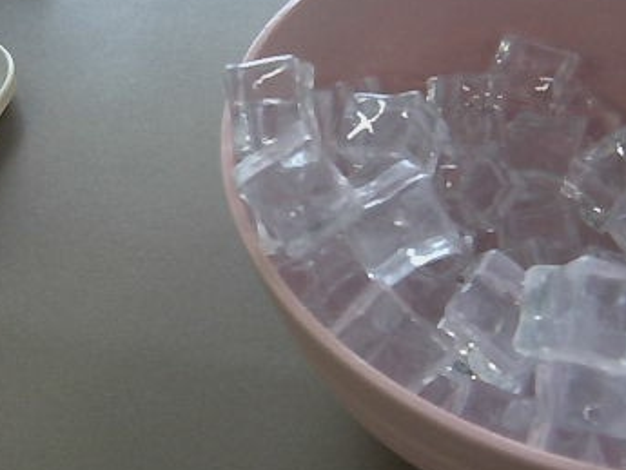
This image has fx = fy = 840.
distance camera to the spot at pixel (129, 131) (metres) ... 0.362
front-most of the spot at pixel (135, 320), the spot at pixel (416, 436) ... spot at pixel (416, 436)
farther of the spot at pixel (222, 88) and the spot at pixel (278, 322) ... spot at pixel (222, 88)
